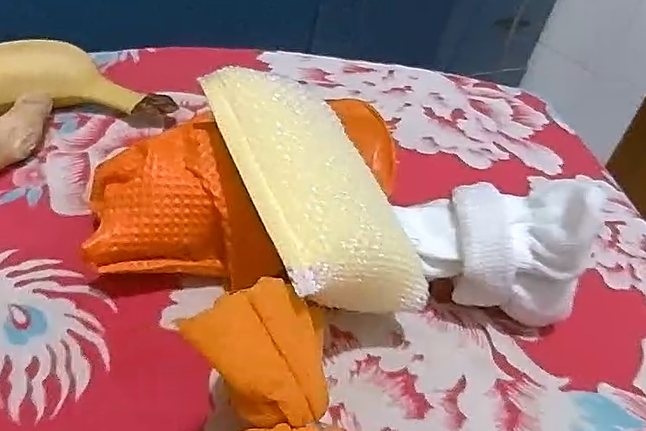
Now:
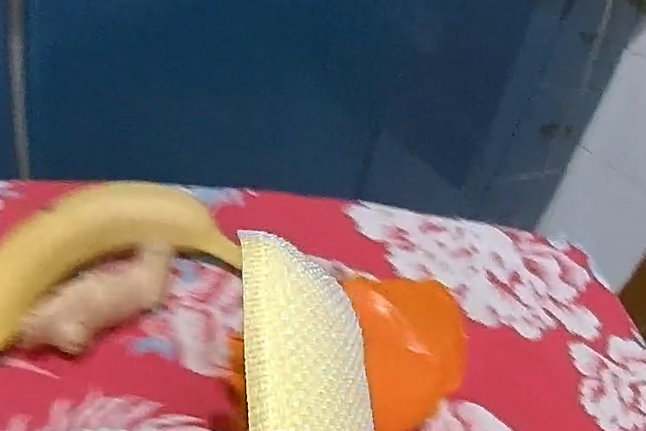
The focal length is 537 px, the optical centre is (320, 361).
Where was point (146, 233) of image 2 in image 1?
[21, 88]
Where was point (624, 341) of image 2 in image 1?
[594, 181]
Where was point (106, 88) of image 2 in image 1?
out of view
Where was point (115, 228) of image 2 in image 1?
out of view
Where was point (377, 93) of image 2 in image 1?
out of view
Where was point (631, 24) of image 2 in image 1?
out of view
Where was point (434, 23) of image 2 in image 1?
out of view
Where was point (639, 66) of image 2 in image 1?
out of view
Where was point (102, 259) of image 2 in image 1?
out of view
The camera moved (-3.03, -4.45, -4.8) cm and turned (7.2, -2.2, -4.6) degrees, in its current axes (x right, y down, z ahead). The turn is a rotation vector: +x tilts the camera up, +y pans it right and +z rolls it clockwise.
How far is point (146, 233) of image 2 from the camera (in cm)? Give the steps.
Same point in image 1: (21, 88)
Lens distortion: too large to triangulate
Estimated depth ≈ 26.3 cm
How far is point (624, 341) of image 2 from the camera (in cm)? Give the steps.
Same point in image 1: (594, 181)
Lens distortion: too large to triangulate
Estimated depth ≈ 32.8 cm
